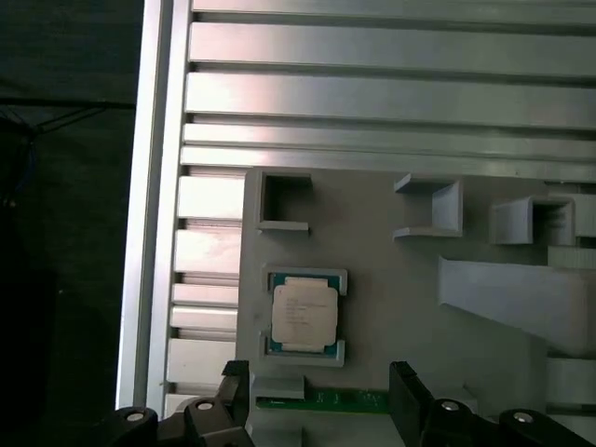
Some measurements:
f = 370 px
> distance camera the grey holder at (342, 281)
23.0 centimetres
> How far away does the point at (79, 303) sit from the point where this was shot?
109.2 centimetres
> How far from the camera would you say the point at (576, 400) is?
23.4 centimetres
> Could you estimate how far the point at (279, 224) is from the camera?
21.3 centimetres
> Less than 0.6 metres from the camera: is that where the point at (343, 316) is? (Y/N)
Y
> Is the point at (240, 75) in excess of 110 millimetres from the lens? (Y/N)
Y
